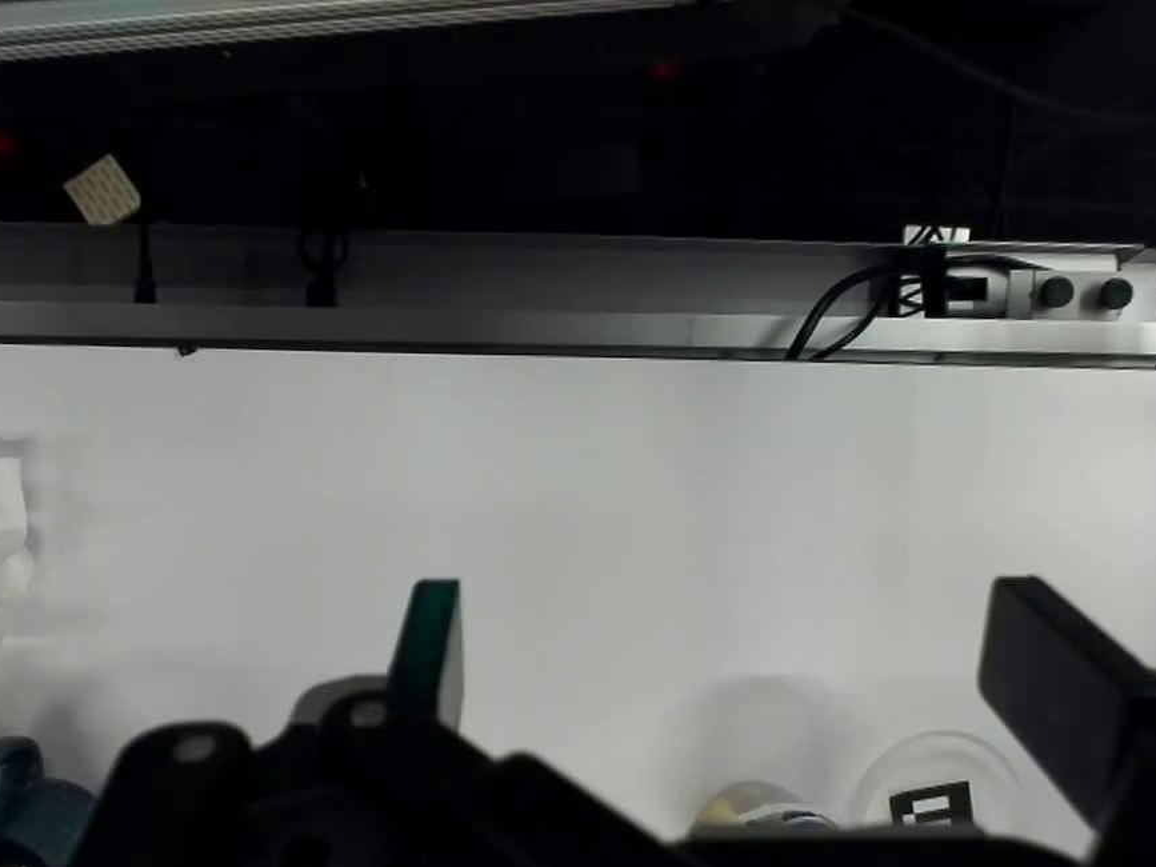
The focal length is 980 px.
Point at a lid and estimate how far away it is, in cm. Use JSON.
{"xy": [932, 792], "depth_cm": 64.2}
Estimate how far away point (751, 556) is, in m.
0.62
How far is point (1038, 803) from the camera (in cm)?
64.5
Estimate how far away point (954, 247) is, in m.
0.83
